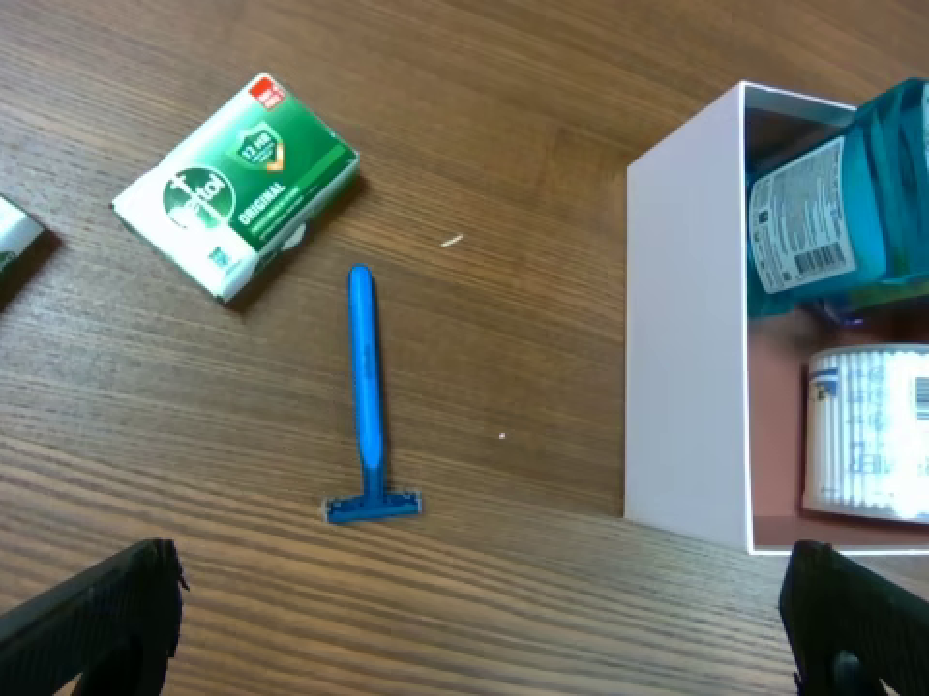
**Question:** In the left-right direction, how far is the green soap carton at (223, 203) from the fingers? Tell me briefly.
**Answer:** About 105 millimetres to the left, I think.

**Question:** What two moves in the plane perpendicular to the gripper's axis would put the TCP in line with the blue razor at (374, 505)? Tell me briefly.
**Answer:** Go 48 millimetres to the left and 110 millimetres down.

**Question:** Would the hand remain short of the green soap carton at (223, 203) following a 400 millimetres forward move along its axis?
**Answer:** no

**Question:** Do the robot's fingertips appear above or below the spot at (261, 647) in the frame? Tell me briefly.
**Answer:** In the frame, the robot's fingertips are above the spot at (261, 647).

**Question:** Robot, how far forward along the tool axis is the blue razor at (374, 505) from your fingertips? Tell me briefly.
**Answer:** The blue razor at (374, 505): 146 millimetres.

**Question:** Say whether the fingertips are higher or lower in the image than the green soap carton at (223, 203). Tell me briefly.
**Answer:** The fingertips are lower in the image.

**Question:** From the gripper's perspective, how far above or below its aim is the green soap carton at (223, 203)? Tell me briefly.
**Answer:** Shift 13 millimetres up to line up.

